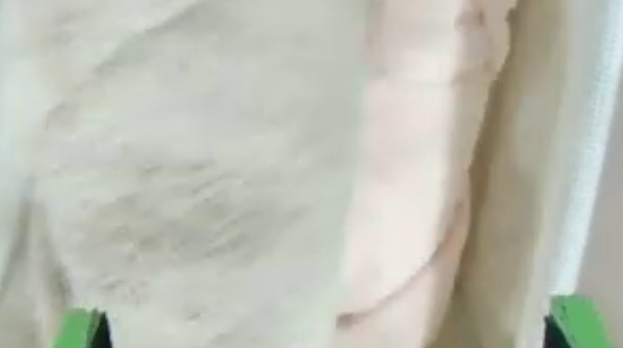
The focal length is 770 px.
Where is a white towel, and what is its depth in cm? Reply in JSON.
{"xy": [214, 186], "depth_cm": 18.0}
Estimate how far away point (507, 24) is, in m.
0.228
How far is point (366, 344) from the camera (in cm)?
27.0
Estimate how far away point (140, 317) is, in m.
0.185
